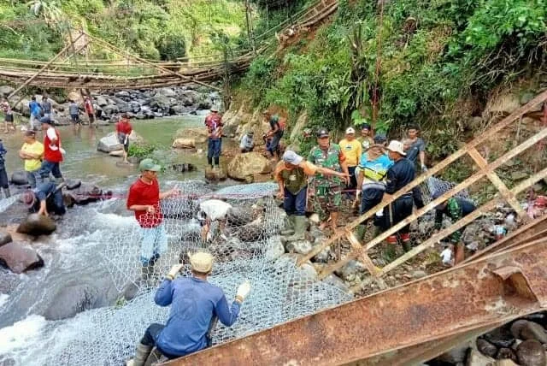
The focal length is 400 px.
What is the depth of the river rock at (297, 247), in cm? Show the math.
Endpoints: (285, 247), (312, 247)
True size ~ 35.0 cm
Apparent size = 312 - 285 = 27 px
Distance = focal length * true size / apparent size = 400 * 35.0 / 27 = 518.5 cm
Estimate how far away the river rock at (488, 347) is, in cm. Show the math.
Endpoints: (476, 340), (496, 354)
True size ~ 20.2 cm
Apparent size = sqrt((496 - 476)**2 + (354 - 340)**2) = 24 px
Distance = focal length * true size / apparent size = 400 * 20.2 / 24 = 336.7 cm
